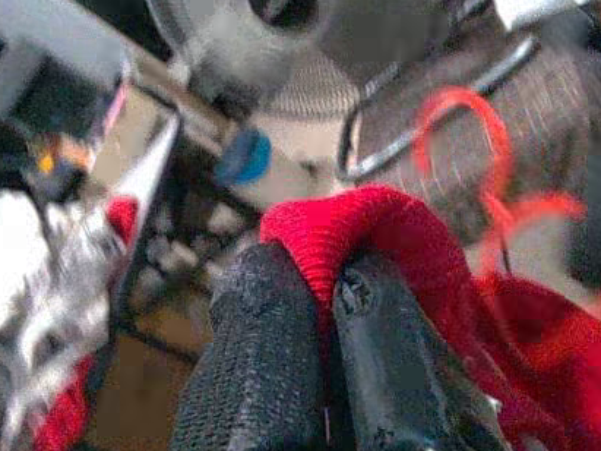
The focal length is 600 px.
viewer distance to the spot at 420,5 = 0.838 meters
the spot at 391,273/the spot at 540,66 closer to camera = the spot at 391,273
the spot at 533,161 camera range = 0.774 meters
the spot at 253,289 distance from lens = 0.073 meters
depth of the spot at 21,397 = 0.697 meters
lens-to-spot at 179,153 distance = 1.036 meters
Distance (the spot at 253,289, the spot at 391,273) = 0.018 meters
